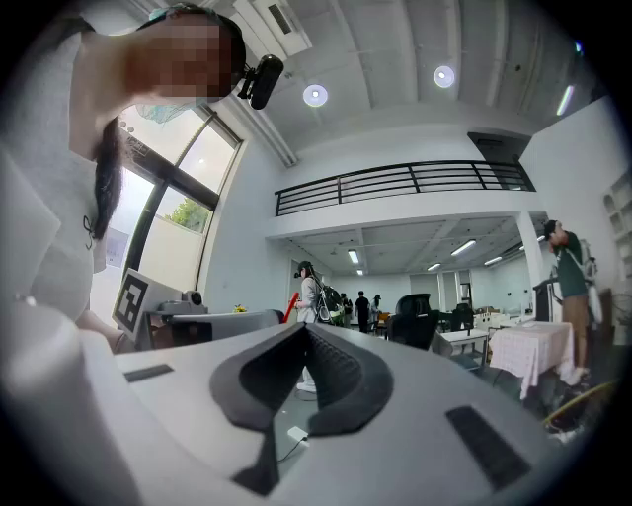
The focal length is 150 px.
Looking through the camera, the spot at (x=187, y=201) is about 1.94 m away.
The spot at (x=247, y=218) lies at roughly 2.71 m from the camera.
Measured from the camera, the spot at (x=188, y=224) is 1.97 m away.
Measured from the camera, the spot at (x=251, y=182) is 2.85 m away.
